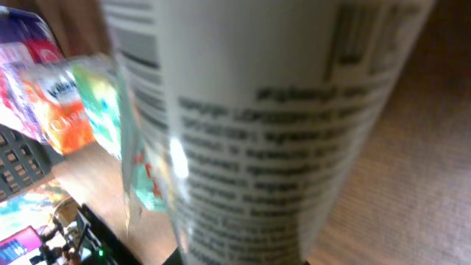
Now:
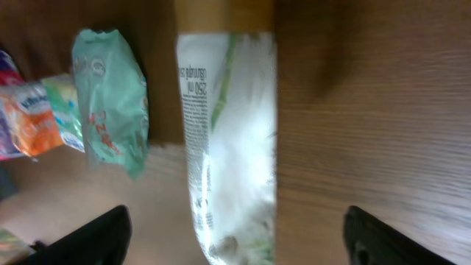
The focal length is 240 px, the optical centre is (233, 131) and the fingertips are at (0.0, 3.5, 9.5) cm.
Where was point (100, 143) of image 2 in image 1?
[149, 192]
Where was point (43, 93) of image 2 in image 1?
[73, 79]
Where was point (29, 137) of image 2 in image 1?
[59, 132]
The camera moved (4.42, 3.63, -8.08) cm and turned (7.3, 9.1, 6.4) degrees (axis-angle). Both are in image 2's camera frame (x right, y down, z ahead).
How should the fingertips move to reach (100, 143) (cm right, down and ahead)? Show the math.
Match in image 1: (149, 192)
Lens distortion: small
Corrected for the turn = (149, 192) rotated by (-7.3, -9.1, -6.4) degrees = (108, 244)
Shift in y = 244 - 143 = 101 px
Pixels from centre = 244 - 131 = 113 px
Depth = (focal length · move down - pixels from centre · move ahead) / shift = (240 · 3.63 - 113 · (-8.08)) / 101 = (871.2 - (-913.04)) / 101 = 1784.24 / 101 = 17.7 cm
Right of the camera = (x - centre x) · depth / focal length = (100 - 233) · 17.7 / 240 = -9.8 cm
Down from the camera = (y - centre y) · depth / focal length = (143 - 131) · 17.7 / 240 = 0.9 cm
Offset = (right, down, depth) - fingertips = (-9.8, 0.9, 17.7) - (0.0, 3.5, 9.5) = (-9.8, -2.6, 8.2) cm
Would the fingertips close on that exact spot? no
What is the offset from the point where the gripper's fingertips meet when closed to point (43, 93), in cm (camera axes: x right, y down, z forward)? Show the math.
Match in image 1: (73, 79)
Lens distortion: small
Corrected for the turn = (73, 79) rotated by (-7.3, -9.1, -6.4) degrees = (10, 128)
Shift in y = 128 - 93 = 35 px
Pixels from centre = 128 - 131 = -3 px
Depth = (focal length · move down - pixels from centre · move ahead) / shift = (240 · 3.63 - (-3) · (-8.08)) / 35 = (871.2 - 24.24) / 35 = 846.96 / 35 = 24.2 cm
Right of the camera ≈ -19.4 cm
Down from the camera ≈ -3.9 cm
Offset = (right, down, depth) - fingertips = (-19.4, -3.9, 24.2) - (0.0, 3.5, 9.5) = (-19.4, -7.4, 14.7) cm
Would the fingertips close on that exact spot? no
